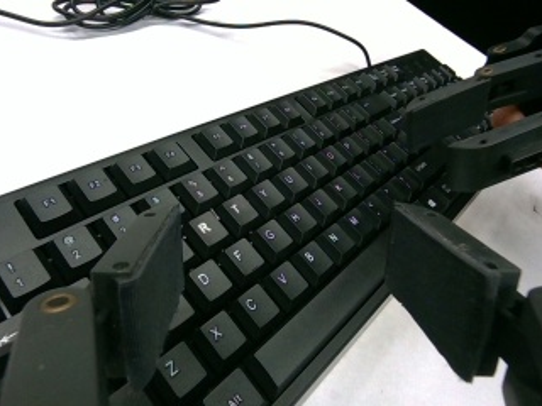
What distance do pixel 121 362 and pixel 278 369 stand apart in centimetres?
8.2

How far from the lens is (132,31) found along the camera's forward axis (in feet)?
0.856

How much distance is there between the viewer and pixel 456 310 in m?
0.071

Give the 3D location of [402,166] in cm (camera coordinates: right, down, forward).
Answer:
(8.6, -2.4, 24.4)

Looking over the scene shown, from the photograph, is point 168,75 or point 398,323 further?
point 168,75

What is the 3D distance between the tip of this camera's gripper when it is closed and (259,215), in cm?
6.0

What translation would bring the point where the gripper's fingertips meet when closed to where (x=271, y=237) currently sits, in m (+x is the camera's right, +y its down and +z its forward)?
(-0.005, 0.008, 0.052)

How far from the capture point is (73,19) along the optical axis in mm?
230

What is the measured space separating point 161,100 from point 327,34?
212mm

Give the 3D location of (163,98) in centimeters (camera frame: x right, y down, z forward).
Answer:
(-6.8, -6.6, 22.9)

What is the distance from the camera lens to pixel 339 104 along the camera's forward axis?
10.18 inches

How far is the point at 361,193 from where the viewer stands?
8.29 inches

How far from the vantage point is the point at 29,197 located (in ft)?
0.443

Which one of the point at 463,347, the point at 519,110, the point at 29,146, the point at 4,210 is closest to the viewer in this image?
the point at 463,347

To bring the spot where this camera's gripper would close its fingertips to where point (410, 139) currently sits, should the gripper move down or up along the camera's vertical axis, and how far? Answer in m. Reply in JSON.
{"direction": "up", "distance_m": 0.039}

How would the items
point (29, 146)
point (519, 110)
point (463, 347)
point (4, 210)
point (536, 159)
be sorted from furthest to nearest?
point (519, 110) > point (29, 146) > point (536, 159) > point (4, 210) > point (463, 347)

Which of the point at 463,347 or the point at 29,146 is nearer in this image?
the point at 463,347

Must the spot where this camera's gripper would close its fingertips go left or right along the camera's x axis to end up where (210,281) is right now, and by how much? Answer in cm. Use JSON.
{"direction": "left", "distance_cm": 2.8}

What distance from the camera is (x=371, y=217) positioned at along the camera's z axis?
201mm

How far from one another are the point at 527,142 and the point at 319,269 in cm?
9.9

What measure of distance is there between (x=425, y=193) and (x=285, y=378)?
0.150m

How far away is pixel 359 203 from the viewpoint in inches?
8.03

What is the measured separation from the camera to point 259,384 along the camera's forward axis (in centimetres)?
13.2

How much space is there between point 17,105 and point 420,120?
20.4 centimetres

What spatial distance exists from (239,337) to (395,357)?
0.279 ft

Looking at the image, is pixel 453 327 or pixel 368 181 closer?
pixel 453 327

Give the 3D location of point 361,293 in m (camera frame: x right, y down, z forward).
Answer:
(0.041, 0.042, 0.170)
